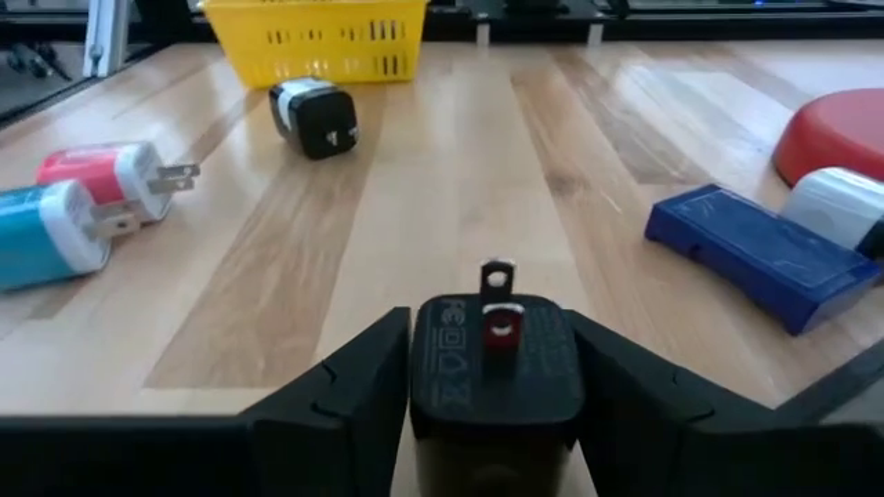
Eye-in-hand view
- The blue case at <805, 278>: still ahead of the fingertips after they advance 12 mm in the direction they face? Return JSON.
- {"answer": true}
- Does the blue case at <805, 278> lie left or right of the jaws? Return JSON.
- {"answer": "right"}
